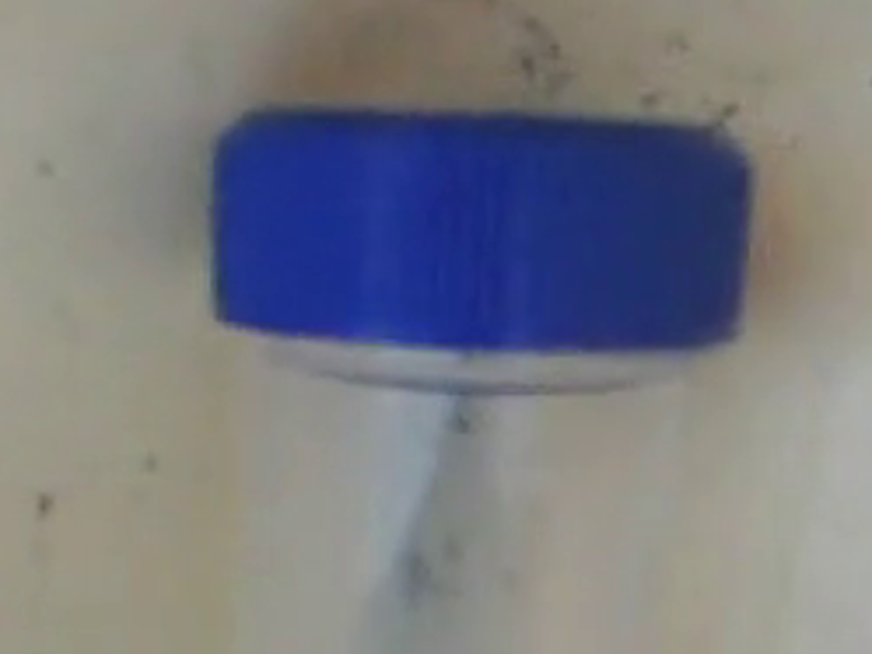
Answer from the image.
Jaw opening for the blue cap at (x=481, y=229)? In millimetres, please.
13 millimetres
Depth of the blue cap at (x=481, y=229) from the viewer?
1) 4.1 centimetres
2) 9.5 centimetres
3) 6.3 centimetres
2)
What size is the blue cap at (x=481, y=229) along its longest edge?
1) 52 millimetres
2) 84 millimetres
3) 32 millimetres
3)
